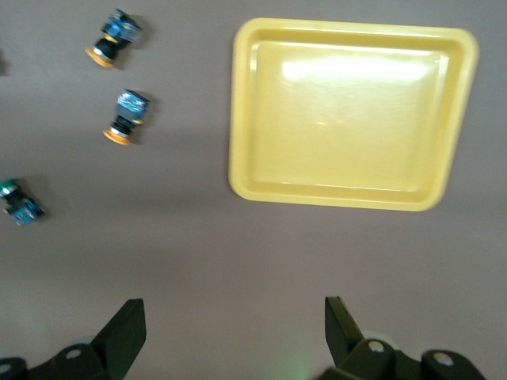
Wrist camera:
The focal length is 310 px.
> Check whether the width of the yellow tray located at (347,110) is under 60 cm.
yes
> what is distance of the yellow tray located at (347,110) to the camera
47.1 cm
